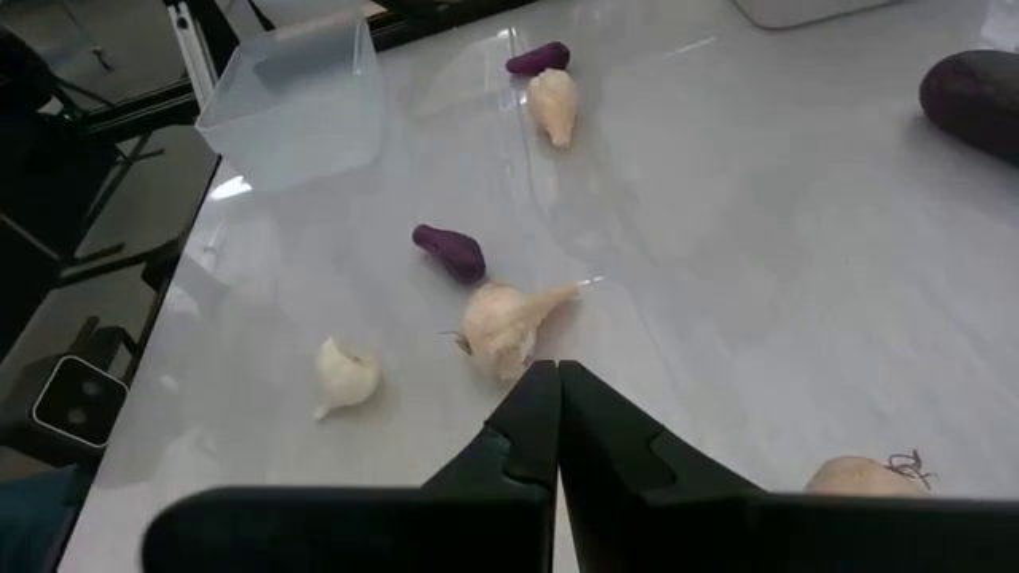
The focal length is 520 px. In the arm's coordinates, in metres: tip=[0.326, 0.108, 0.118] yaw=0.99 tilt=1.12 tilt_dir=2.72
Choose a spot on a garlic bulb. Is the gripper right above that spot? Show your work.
Garlic bulb: at (503, 315)
Going straight down, the gripper lands at: (636, 540)
Offset right in the picture ≈ -0.041 m
Offset up in the picture ≈ 0.088 m
Picture right, in the arm's axes = (cos(yaw), sin(yaw)) = (cos(0.99), sin(0.99)) = (0.549, 0.836)
Picture up, in the arm's axes = (-sin(yaw), cos(yaw)) = (-0.836, 0.549)
Move = offset right · picture right + offset up · picture up = -0.041 · (0.549, 0.836) + 0.088 · (-0.836, 0.549) = (-0.096, 0.014) m
Goal = tip + move = (0.326, 0.108) + (-0.096, 0.014) = (0.230, 0.122) m
Distance to move = √((-0.096)² + 0.014²) = 0.097 m
Lined up (within 0.02 m)? 0.097 ≥ 0.02, so no
